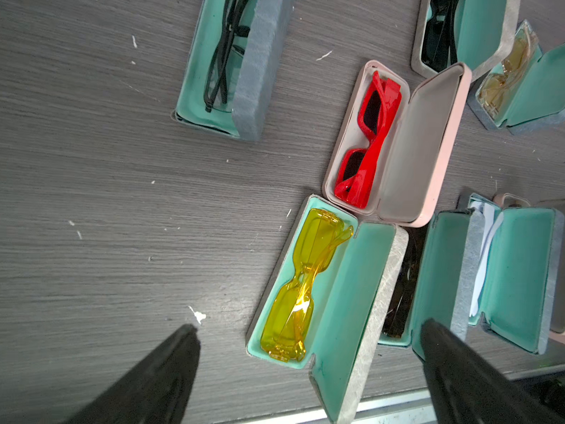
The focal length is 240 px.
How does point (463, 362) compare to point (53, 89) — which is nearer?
point (463, 362)

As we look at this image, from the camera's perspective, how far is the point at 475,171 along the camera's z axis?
0.317 metres

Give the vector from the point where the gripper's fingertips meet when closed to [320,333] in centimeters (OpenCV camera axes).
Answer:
(2.9, 6.7, 14.4)

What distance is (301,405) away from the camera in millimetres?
263

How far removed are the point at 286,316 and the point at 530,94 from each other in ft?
1.414

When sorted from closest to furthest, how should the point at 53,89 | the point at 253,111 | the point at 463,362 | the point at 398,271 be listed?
the point at 463,362
the point at 253,111
the point at 398,271
the point at 53,89

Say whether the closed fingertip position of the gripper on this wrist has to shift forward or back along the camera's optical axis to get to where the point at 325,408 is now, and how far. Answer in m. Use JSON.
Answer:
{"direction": "forward", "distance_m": 0.101}

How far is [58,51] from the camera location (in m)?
0.214

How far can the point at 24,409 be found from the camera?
0.213m

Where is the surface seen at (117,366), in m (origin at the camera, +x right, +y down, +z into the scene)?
(-0.142, 0.126, 0.226)

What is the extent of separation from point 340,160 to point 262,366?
22.1cm

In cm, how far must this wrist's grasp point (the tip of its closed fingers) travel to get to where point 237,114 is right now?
13.9

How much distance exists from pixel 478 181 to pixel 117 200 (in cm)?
44.1

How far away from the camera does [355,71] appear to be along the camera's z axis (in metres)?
0.273

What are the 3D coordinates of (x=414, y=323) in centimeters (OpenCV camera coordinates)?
(15.3, 12.0, 26.2)

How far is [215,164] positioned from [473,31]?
1.131 ft

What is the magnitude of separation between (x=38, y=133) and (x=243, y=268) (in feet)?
0.651

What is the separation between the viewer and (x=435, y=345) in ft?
0.267

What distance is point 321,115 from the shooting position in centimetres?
26.4

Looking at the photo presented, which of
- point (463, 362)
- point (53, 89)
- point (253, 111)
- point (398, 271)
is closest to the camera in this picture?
point (463, 362)

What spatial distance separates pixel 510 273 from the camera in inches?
11.10

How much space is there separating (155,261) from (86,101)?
0.464ft

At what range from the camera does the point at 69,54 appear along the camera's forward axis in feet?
0.706

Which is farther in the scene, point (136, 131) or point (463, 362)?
point (136, 131)

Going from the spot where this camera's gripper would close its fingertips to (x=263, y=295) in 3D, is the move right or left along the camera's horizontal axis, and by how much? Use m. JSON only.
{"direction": "left", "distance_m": 0.027}

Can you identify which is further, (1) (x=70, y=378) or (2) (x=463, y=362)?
(1) (x=70, y=378)

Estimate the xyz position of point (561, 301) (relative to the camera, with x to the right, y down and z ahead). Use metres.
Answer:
(0.344, 0.104, 0.261)
